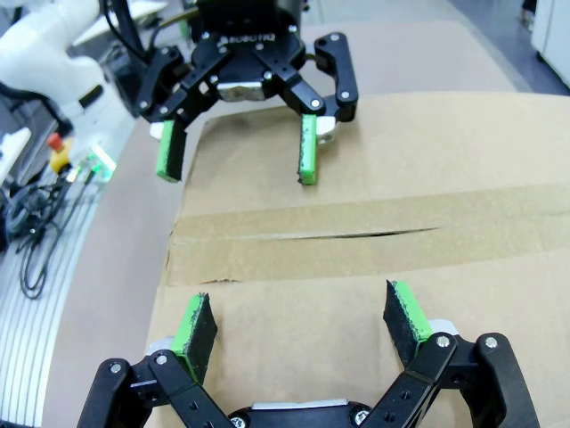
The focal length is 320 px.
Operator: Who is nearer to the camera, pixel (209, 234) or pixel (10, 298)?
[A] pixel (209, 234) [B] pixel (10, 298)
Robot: A
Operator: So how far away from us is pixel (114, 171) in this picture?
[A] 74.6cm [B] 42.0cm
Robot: B
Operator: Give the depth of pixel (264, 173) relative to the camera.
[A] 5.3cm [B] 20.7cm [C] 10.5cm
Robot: B
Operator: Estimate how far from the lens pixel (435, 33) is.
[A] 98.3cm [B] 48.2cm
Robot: B
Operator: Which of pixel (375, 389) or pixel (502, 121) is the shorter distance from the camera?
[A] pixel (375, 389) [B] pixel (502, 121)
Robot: A
